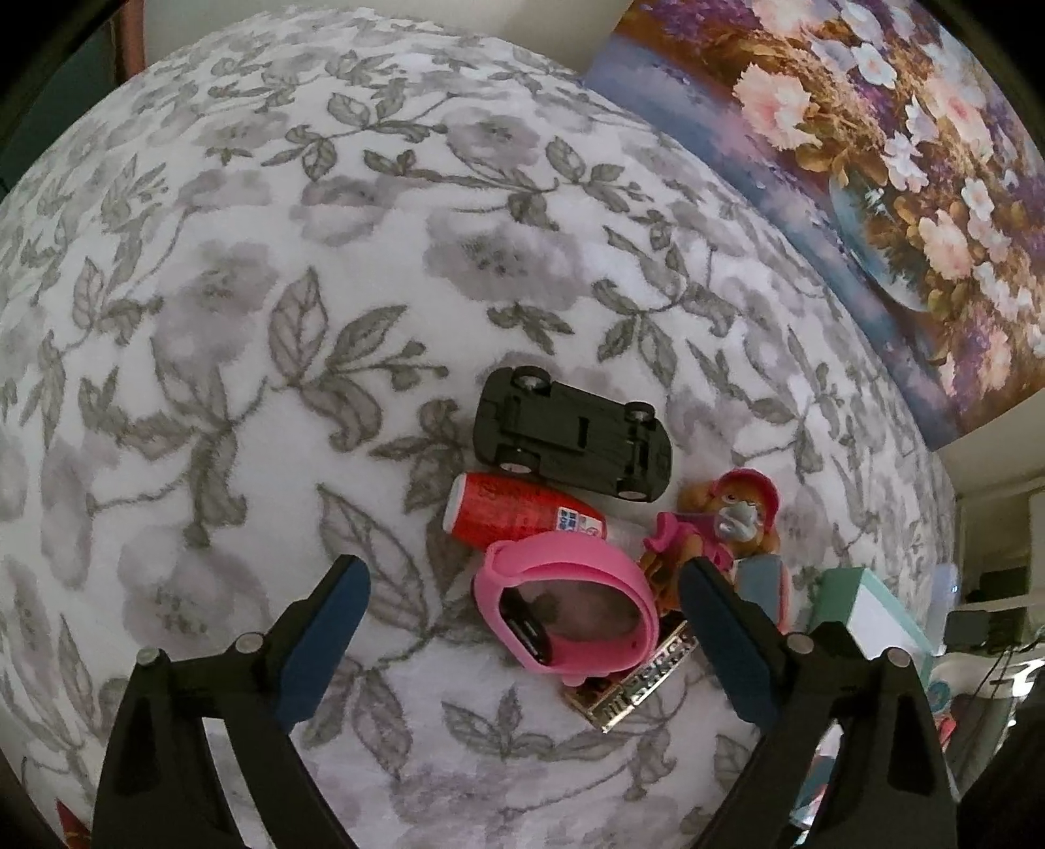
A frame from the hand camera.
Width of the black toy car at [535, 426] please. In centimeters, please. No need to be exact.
3 centimeters

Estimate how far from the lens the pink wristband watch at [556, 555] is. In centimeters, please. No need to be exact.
10 centimeters

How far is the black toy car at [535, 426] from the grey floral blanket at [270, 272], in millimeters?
131 millimeters

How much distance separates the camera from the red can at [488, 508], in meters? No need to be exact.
0.12 meters

